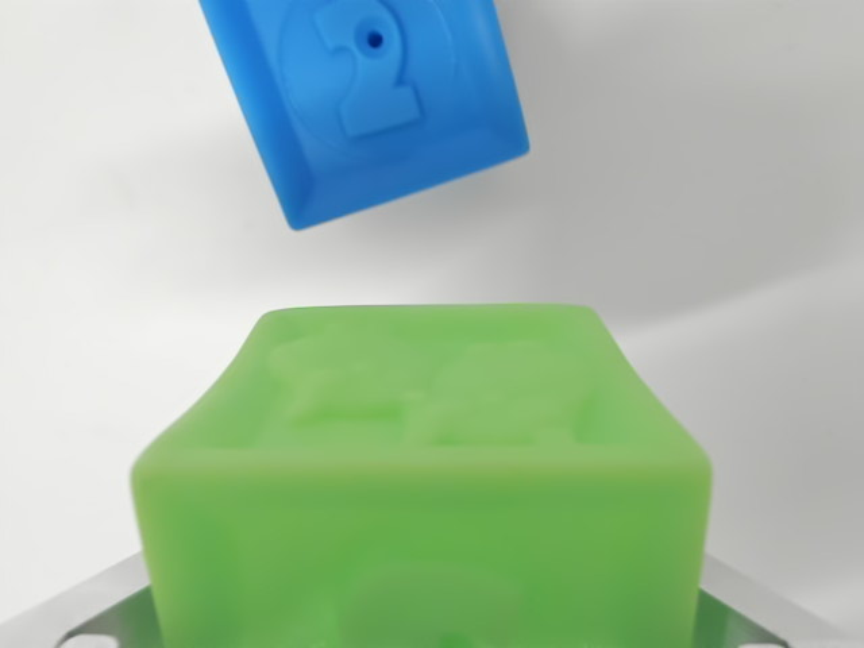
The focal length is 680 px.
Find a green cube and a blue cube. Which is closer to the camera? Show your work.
Green cube: at (409, 475), depth ≈ 6.7 cm
Blue cube: at (375, 101), depth ≈ 13.9 cm
Comparison: 6.7 < 13.9
Closer: green cube
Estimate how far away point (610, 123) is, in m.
0.189
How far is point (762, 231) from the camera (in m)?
0.197
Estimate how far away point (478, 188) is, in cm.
19.4
